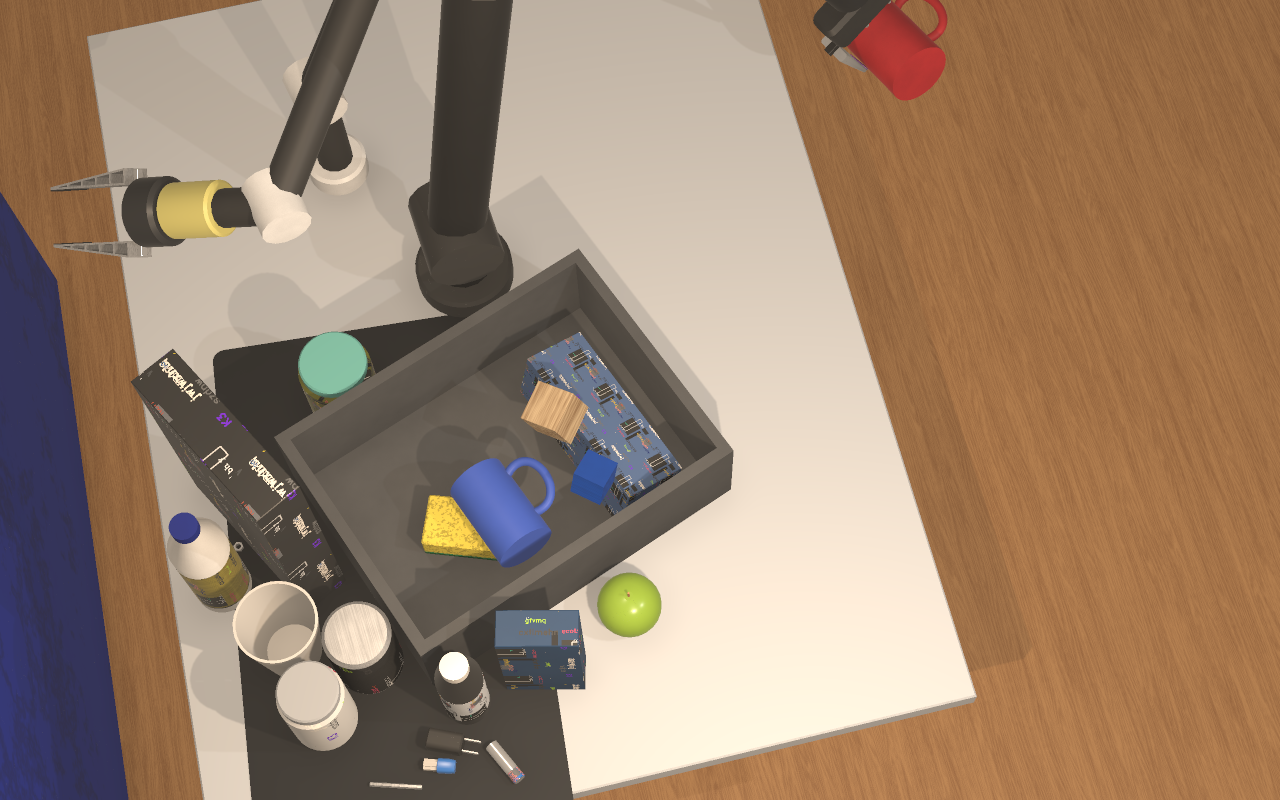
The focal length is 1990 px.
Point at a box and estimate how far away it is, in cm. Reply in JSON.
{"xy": [604, 420], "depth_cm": 221.1}
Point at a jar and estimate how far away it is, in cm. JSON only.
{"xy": [316, 705], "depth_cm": 205.0}
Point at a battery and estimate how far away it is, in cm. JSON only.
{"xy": [505, 762], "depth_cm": 213.1}
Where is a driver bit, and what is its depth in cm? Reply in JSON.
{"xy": [396, 785], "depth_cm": 213.4}
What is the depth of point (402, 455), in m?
2.28
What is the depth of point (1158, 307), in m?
3.02
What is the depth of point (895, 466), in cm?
227.2
